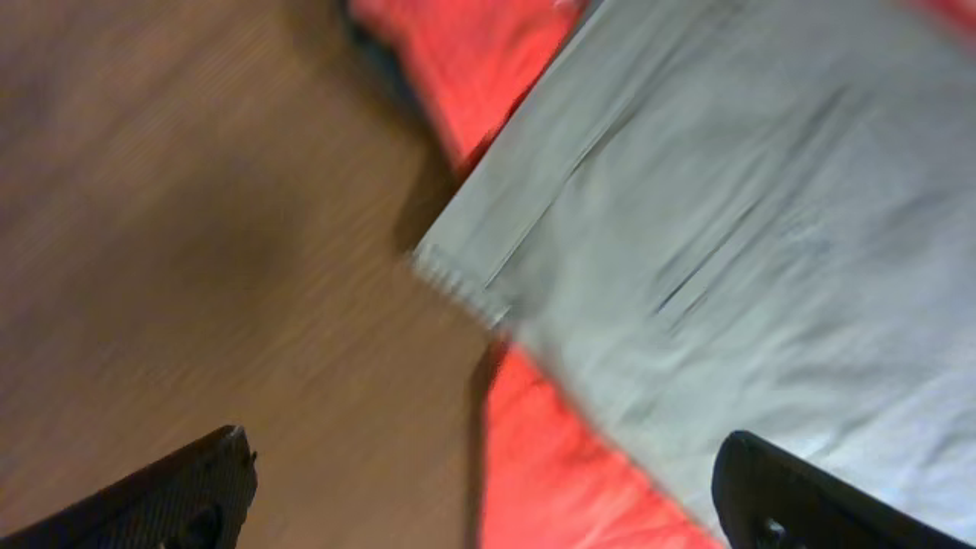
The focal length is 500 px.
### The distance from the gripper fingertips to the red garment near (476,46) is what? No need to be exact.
7 in

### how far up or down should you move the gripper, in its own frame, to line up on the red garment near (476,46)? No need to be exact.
up 3 in

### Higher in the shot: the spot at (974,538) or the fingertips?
the fingertips

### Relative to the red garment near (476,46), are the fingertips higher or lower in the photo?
lower

